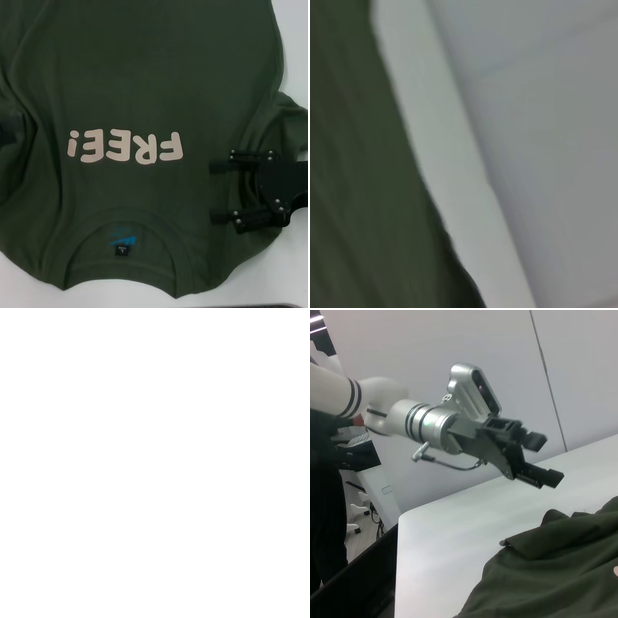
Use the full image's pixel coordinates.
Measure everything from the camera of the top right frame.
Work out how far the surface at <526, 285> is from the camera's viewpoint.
The surface at <526, 285> sits about 95.1cm away.
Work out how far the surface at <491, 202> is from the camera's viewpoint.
The surface at <491, 202> sits about 95.3cm away.
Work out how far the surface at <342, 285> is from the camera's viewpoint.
The surface at <342, 285> sits about 40.0cm away.
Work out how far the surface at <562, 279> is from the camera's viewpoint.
The surface at <562, 279> sits about 98.2cm away.
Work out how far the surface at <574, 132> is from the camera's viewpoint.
The surface at <574, 132> sits about 103.1cm away.
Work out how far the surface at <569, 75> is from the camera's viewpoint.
The surface at <569, 75> sits about 105.5cm away.
